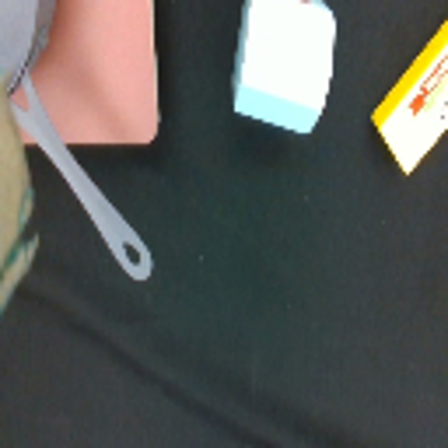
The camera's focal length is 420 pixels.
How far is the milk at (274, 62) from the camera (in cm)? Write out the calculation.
Real size ≈ 5.4 cm
Opposite edges: (235, 59), (329, 68)
Apparent size = √((329 - 235)² + (68 - 59)²) = 94 px
Depth = focal length · real size / apparent size = 420 · 5.4 / 94 = 24.1 cm
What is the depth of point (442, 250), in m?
0.351
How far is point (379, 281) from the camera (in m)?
0.359
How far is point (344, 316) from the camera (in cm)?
36.8
